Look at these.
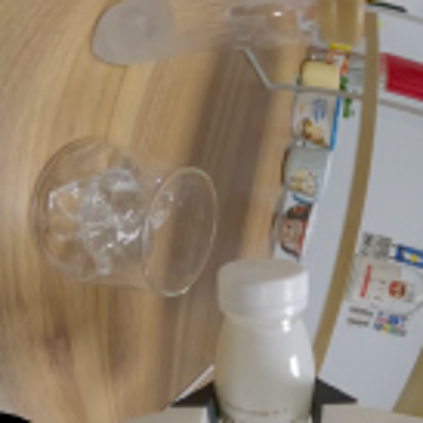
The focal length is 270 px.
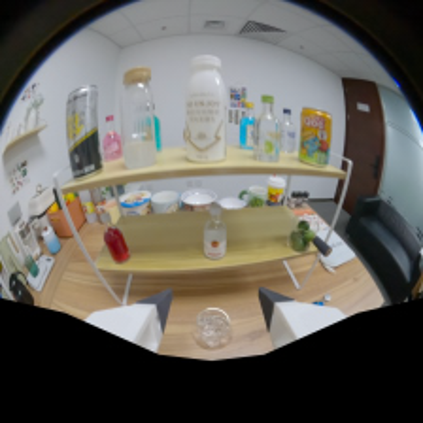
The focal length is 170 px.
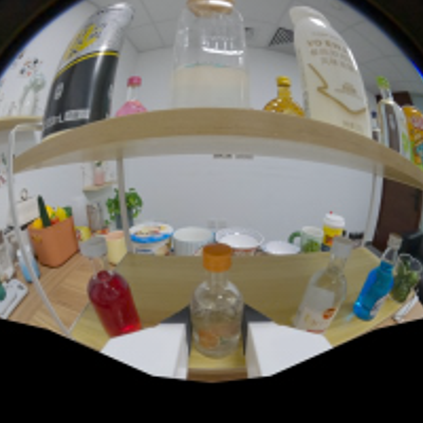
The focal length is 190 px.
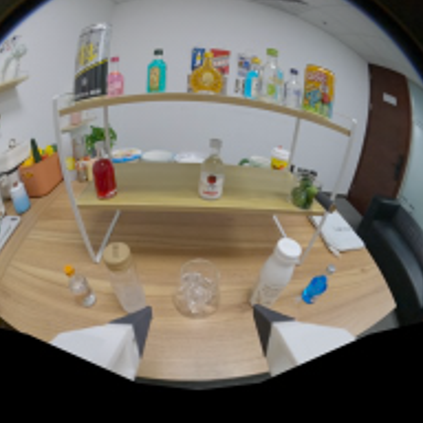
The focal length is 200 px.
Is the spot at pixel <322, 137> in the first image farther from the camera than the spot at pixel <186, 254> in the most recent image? Yep
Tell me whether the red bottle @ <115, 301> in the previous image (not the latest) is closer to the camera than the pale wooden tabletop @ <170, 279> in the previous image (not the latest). Yep
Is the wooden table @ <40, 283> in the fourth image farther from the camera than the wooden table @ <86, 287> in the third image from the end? Nope
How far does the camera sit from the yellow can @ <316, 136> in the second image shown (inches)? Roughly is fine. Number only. 7
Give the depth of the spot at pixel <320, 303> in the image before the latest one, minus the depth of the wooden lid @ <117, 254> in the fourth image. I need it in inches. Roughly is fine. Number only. -4
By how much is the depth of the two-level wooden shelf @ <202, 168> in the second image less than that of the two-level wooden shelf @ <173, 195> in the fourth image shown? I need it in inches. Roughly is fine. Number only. 6
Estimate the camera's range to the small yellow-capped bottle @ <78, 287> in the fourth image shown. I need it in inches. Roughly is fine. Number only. 10
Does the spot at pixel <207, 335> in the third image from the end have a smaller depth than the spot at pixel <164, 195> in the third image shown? Yep
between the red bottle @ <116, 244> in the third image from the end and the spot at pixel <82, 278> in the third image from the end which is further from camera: spot at pixel <82, 278> in the third image from the end
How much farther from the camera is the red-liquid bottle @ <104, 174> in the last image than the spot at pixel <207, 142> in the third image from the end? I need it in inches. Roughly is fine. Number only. 4
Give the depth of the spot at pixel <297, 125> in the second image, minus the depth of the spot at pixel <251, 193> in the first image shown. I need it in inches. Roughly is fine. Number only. 55
